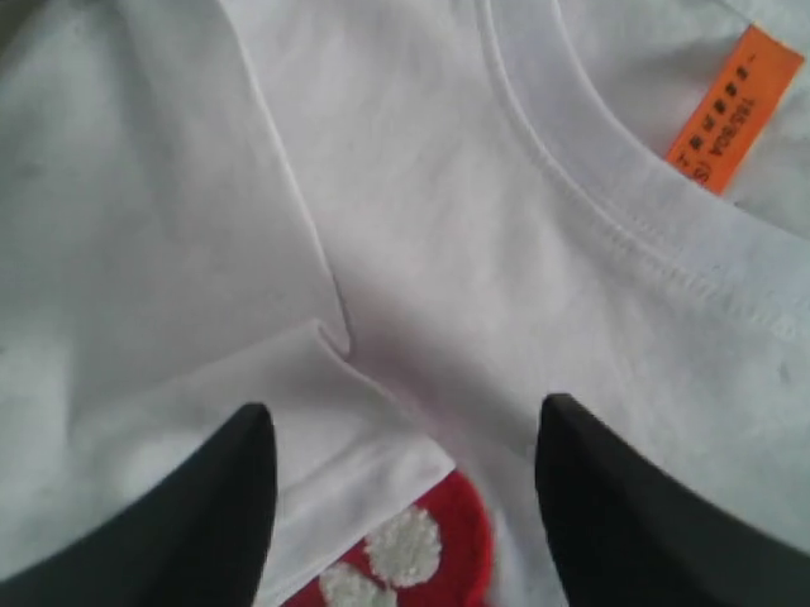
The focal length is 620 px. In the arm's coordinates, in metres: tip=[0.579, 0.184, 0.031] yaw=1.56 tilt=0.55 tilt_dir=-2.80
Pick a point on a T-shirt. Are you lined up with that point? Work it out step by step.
T-shirt: at (522, 253)
Spot straight below the gripper: (430, 440)
Offset right in the image ≈ 0.022 m
Offset up in the image ≈ 0.043 m
Image right, in the arm's axes = (cos(yaw), sin(yaw)) = (cos(1.56), sin(1.56)) = (0.011, 1.000)
Image up, in the arm's axes = (-sin(yaw), cos(yaw)) = (-1.000, 0.011)
Move = offset right × image right + offset up × image up = 0.022 × (0.011, 1.000) + 0.043 × (-1.000, 0.011) = (-0.043, 0.022) m
Goal = tip + move = (0.579, 0.184) + (-0.043, 0.022) = (0.536, 0.206) m
Length of the move = √((-0.043)² + 0.022²) = 0.048 m
Lined up (within 0.02 m)? 0.048 ≥ 0.02, so no
